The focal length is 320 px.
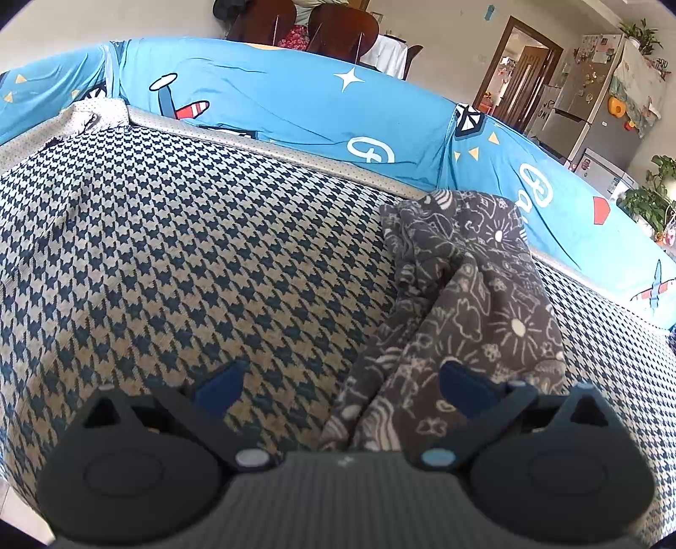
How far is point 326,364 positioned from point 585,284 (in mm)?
563

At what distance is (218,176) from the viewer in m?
0.375

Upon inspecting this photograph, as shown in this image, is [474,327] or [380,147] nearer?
[474,327]

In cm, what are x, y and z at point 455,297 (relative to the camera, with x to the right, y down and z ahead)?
(8.7, 0.5, 23.7)

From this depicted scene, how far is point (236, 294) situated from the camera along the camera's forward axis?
0.843ft

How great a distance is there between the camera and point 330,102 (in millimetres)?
444

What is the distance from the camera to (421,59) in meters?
3.124

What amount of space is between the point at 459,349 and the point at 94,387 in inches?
10.51

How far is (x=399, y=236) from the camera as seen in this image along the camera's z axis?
13.39 inches

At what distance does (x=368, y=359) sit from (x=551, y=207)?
0.481 metres

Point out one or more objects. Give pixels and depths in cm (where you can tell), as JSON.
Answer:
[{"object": "potted plant", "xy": [651, 198]}, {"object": "doorway", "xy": [524, 71], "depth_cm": 329.3}, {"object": "fridge", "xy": [599, 105]}, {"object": "houndstooth cover", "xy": [177, 253], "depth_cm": 26.6}]

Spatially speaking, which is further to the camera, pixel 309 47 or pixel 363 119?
pixel 309 47

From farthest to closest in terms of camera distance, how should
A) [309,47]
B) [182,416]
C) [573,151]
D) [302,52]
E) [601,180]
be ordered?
[573,151], [601,180], [309,47], [302,52], [182,416]

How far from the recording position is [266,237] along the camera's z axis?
319 mm

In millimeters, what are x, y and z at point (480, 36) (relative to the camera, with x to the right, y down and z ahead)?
(1741, -3283, 2763)

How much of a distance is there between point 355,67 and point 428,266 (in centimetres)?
39.1

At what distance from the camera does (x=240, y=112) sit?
45.8 cm

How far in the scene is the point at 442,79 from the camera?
10.656 feet
